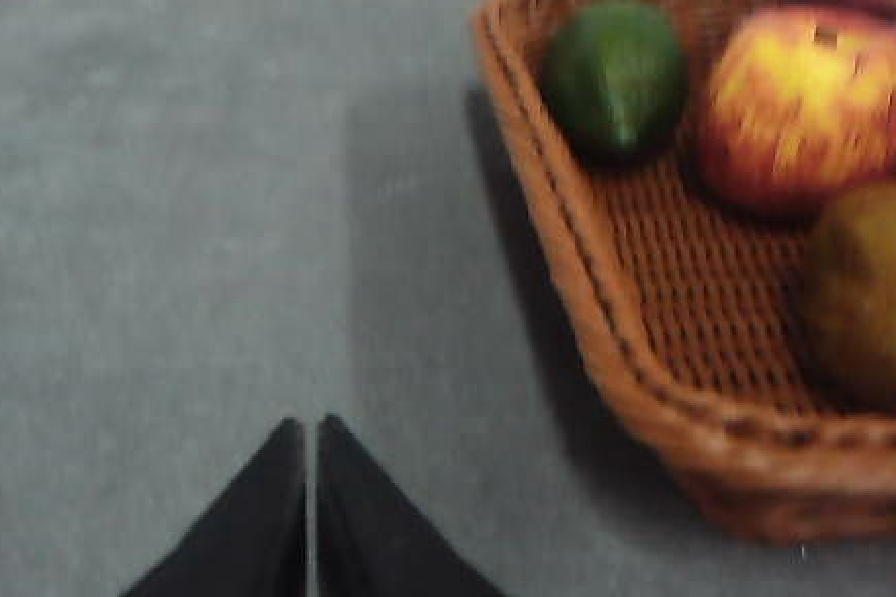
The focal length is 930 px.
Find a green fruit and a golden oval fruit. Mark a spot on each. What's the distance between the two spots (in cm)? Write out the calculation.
Green fruit: at (618, 78), depth ≈ 35.1 cm
Golden oval fruit: at (880, 293), depth ≈ 23.3 cm
Offset across the image ≈ 7.7 cm
Depth offset = 35.1 - 23.3 = 11.8 cm
Total distance = √(offset across the image² + depth offset²) = √(7.7² + 11.8²) = 14.1 cm
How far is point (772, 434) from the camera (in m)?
0.190
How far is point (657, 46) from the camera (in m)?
0.359
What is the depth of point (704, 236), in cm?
33.4
